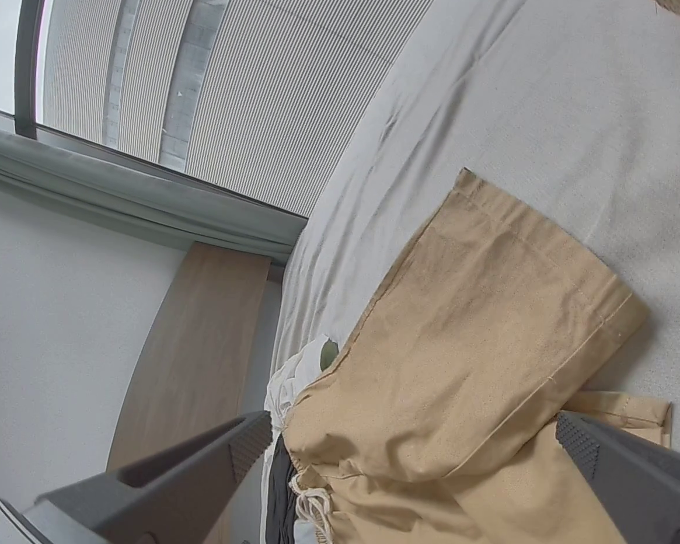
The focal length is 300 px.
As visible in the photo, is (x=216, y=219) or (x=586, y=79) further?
(x=216, y=219)

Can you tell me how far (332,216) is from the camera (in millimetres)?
852

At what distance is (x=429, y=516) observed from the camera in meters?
0.188

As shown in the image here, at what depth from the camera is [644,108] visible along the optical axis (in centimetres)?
10.8

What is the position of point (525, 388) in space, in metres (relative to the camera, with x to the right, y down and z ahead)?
(0.090, 0.060, 0.128)

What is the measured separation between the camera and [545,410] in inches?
4.79

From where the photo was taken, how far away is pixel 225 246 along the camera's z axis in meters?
1.442

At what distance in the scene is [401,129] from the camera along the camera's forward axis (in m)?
0.525

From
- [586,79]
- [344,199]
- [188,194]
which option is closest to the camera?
[586,79]

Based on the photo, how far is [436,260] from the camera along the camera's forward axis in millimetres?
297

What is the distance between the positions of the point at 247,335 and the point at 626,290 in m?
1.241

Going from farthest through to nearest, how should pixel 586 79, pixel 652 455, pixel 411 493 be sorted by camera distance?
pixel 411 493, pixel 586 79, pixel 652 455

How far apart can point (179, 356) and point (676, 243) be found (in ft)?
4.159

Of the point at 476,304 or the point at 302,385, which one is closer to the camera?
the point at 476,304

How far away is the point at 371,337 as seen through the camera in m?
0.393

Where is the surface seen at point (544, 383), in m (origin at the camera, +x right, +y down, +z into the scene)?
(0.097, 0.056, 0.121)

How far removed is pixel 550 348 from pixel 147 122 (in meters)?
1.567

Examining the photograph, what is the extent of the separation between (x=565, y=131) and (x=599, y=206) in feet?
0.248

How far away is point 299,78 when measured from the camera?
1.032 meters

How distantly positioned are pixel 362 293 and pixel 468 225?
0.243 metres

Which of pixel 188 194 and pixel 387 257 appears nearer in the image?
pixel 387 257

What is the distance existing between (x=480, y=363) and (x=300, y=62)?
1.178m

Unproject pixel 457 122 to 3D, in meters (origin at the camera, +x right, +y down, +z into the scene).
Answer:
(0.137, -0.184, 0.328)
